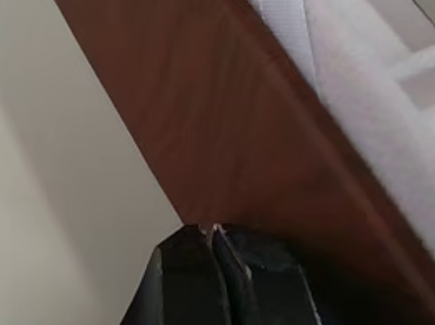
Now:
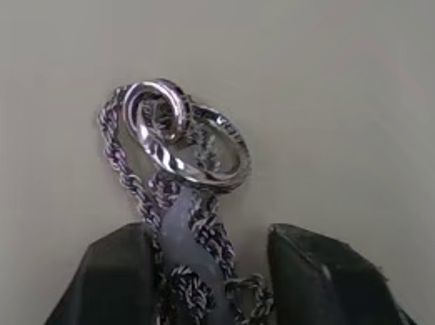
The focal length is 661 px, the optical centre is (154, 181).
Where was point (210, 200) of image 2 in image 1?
moved
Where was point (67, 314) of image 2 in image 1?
on the gripper
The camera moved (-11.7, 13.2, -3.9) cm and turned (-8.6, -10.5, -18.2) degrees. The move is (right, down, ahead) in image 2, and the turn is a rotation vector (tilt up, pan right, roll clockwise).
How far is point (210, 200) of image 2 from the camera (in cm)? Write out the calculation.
In image 1: it moved, so can't triangulate
Depth ≈ 10.3 cm
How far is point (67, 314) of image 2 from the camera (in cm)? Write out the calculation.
In image 1: it moves with the camera, so can't triangulate
Depth ≈ 7.4 cm
